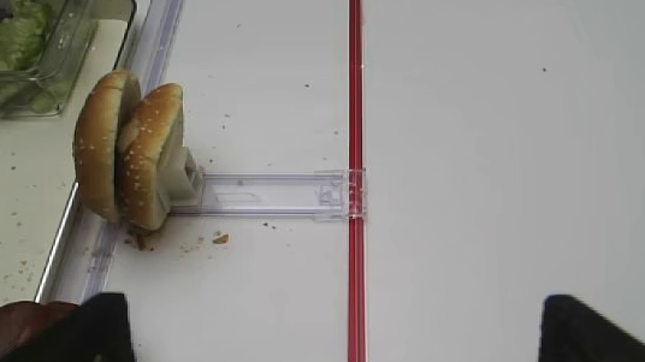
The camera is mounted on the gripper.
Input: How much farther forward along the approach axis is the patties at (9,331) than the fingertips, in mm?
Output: 136
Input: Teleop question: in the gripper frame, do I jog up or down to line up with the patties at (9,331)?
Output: down
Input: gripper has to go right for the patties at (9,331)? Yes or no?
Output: no
